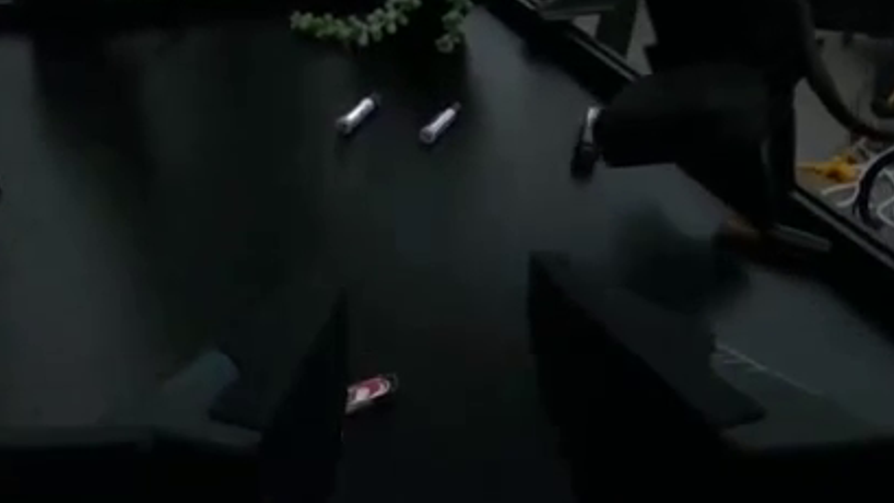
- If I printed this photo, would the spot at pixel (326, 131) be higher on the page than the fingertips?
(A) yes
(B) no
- (A) yes
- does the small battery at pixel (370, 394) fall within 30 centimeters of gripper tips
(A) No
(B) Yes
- (B) Yes
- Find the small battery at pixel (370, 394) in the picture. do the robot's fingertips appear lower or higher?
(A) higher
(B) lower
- (A) higher
